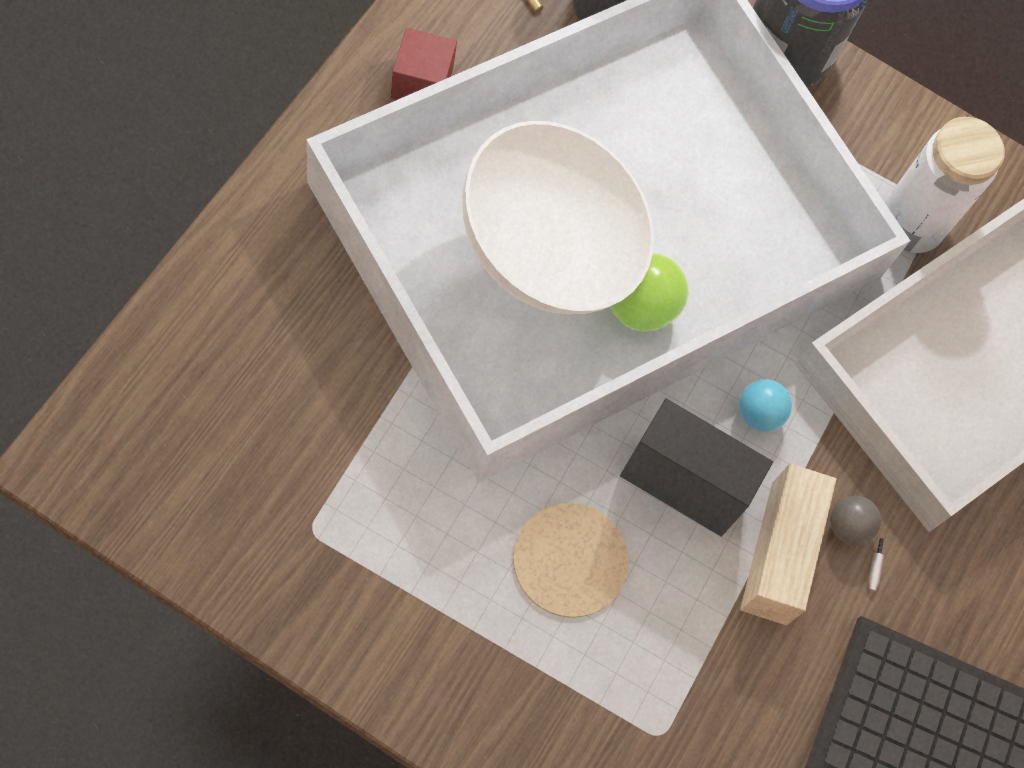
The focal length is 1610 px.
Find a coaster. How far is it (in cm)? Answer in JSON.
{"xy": [570, 560], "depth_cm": 127.3}
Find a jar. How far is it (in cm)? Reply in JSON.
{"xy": [945, 181], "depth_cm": 129.0}
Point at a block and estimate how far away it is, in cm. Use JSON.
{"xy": [788, 545], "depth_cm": 124.3}
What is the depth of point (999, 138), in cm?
128.7
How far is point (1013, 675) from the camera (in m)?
1.28
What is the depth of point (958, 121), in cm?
128.9
